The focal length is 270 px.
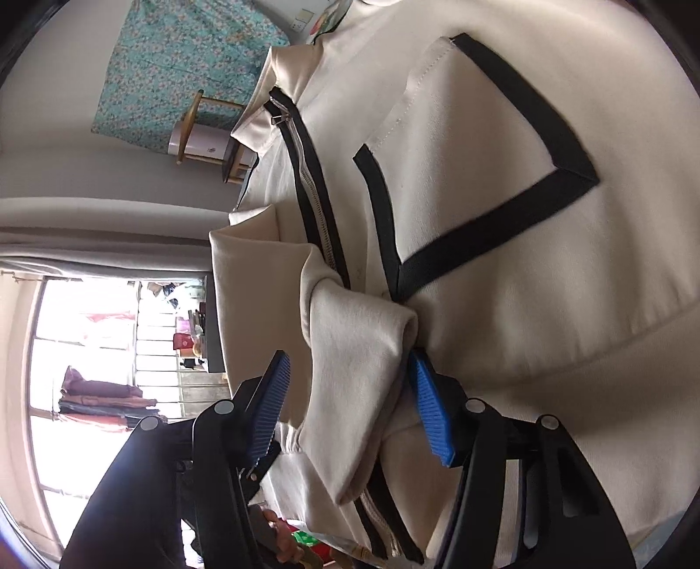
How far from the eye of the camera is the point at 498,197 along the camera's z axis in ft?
0.288

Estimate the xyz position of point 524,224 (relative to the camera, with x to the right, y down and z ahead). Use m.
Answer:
(0.065, -0.024, 0.081)

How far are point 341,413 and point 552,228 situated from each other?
0.416ft

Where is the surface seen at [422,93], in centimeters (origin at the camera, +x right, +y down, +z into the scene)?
(3.8, -9.9, 10.5)

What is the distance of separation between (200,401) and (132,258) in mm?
1517

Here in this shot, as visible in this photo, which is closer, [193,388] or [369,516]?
[369,516]

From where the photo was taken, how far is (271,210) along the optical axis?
28.5 centimetres

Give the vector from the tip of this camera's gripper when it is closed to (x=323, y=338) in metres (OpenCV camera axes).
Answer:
(-0.013, -0.011, 0.014)

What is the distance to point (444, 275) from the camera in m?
0.104

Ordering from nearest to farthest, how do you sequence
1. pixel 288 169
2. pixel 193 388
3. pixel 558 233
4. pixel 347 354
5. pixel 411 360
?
pixel 558 233, pixel 411 360, pixel 347 354, pixel 288 169, pixel 193 388

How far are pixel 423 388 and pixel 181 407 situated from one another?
2.676 metres

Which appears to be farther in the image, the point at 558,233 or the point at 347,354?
the point at 347,354

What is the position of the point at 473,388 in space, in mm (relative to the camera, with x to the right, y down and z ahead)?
(52, 40, 97)

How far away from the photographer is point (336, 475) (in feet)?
0.401

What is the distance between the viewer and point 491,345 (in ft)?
0.302

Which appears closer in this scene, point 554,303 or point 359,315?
point 554,303

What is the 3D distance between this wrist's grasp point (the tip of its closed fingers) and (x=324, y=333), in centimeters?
2.3

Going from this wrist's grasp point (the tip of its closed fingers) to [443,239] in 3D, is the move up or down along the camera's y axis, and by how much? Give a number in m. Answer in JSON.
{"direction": "up", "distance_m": 0.057}

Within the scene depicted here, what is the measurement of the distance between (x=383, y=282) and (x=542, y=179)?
0.302 ft

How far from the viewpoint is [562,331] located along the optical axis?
0.068 metres

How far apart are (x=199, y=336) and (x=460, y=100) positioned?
1.598 metres

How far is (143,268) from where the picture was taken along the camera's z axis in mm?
1266

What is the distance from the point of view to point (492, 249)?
0.298 feet

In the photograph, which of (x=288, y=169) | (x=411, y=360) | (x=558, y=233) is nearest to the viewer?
(x=558, y=233)

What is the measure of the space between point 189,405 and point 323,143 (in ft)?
8.621

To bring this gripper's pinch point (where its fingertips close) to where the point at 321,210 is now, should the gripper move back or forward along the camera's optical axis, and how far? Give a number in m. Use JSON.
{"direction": "forward", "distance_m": 0.073}

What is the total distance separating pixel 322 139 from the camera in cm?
20.8
